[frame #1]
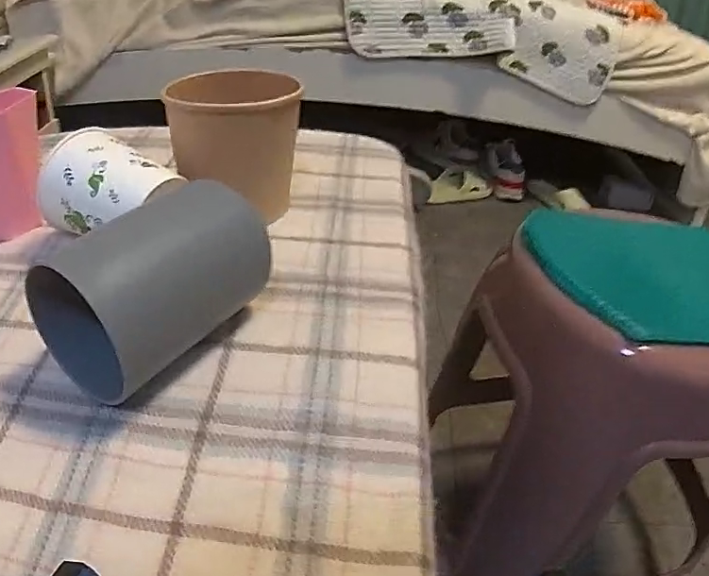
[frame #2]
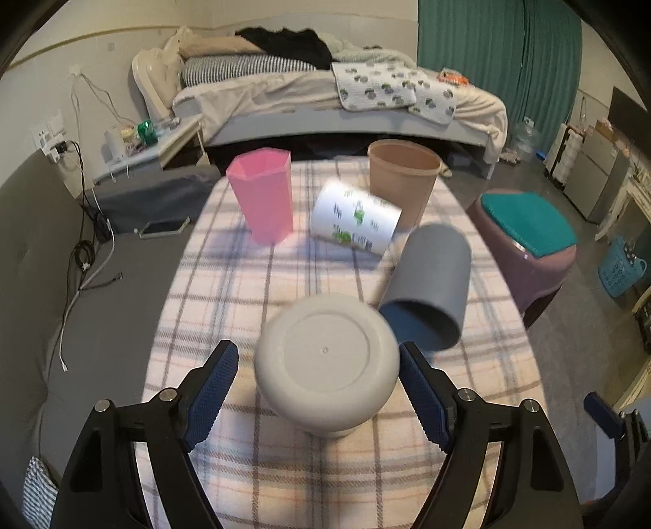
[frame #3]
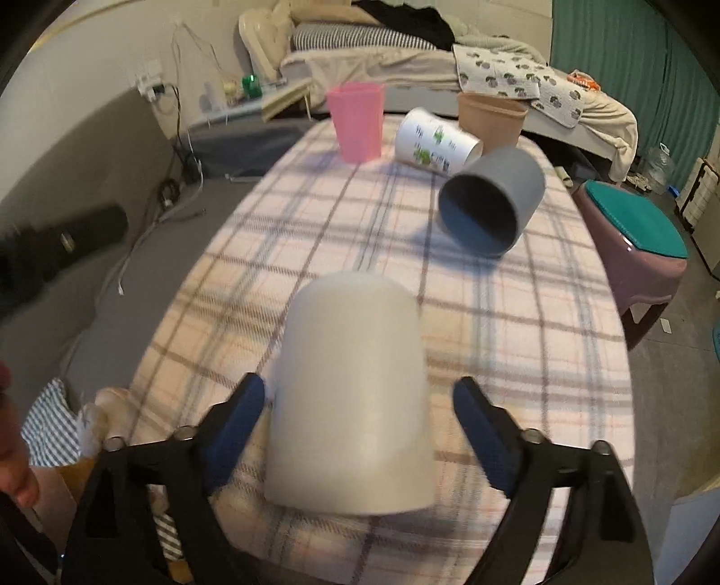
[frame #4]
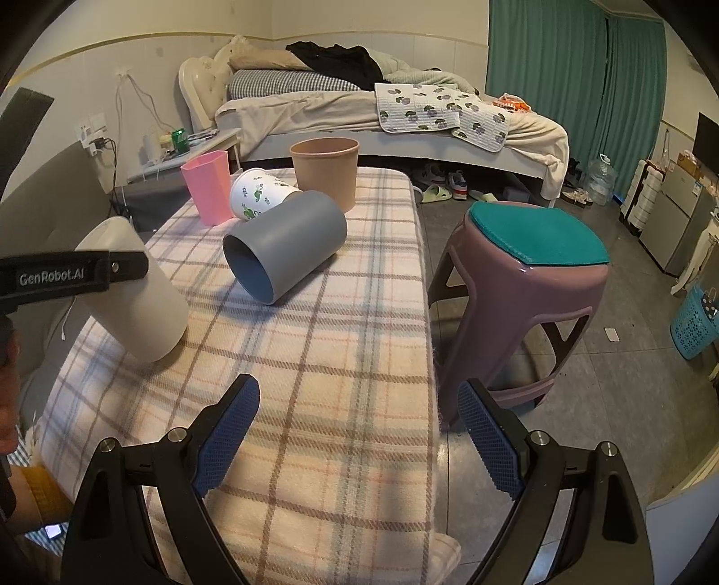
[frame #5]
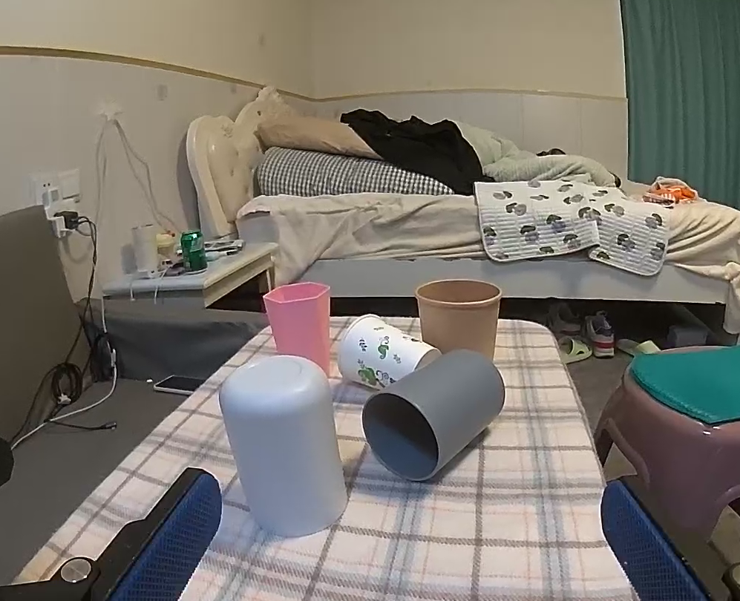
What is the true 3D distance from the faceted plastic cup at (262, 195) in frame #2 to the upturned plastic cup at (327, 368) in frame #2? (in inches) 7.5
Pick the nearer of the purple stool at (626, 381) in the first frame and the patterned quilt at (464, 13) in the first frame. purple stool
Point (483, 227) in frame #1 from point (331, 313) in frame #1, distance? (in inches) 48.4
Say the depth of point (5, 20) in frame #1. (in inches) 51.3
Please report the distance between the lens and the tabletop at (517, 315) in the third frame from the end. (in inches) 7.0
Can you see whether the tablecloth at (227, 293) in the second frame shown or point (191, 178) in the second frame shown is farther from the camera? point (191, 178) in the second frame shown
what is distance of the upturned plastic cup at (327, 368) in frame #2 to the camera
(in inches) 3.8
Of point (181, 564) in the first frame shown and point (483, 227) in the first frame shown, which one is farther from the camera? point (483, 227) in the first frame shown
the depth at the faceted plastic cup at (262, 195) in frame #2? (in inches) 9.3
